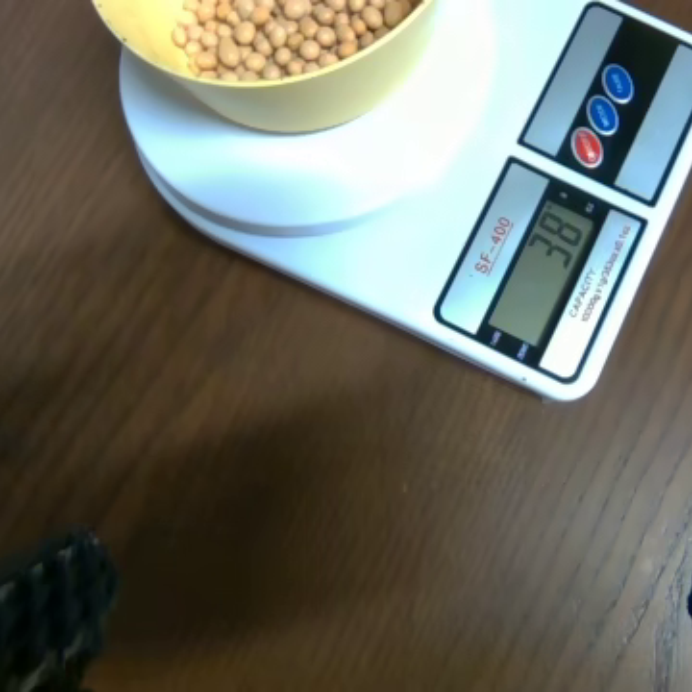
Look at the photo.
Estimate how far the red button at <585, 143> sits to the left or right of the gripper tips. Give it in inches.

right by 2.6

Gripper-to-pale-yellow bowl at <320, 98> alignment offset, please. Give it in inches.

left by 1.0, up by 2.2

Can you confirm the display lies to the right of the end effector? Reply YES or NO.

YES

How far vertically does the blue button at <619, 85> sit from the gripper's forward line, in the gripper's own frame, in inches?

up by 2.3

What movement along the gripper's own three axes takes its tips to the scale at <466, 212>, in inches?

right by 0.8, up by 0.7, forward by 6.0

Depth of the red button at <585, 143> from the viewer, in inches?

9.1

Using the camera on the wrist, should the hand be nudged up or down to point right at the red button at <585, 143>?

up

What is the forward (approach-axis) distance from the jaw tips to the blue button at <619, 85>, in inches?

7.2

